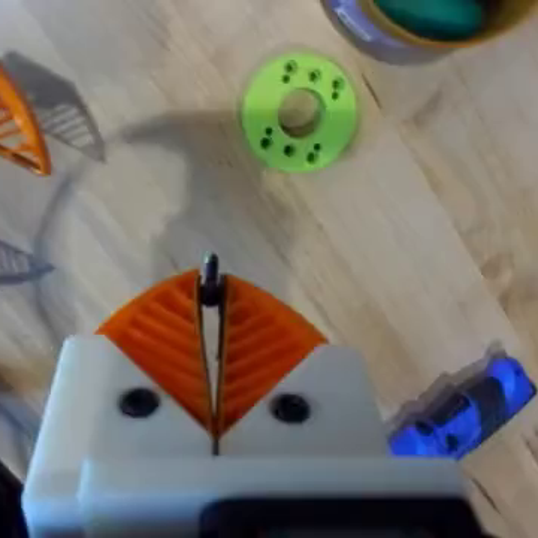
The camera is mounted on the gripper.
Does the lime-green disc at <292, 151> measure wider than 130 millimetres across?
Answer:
nope
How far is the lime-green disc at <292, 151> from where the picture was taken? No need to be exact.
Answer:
43 centimetres
